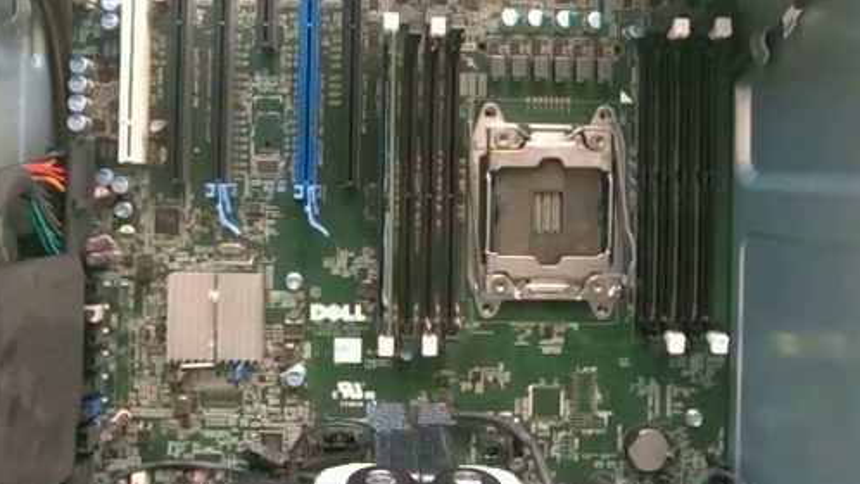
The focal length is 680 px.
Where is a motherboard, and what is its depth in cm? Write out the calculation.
Location: (382, 151)
Endpoints: (95, 191), (724, 191)
Size in pixels = 724 - 95 = 629 px
Real size ~ 30.3 cm
Distance from the camera = focal length * real size / size in pixels = 680 * 30.3 / 629 = 32.8 cm
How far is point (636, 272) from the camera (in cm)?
32.9
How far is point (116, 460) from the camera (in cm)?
32.7
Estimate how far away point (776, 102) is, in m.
0.306
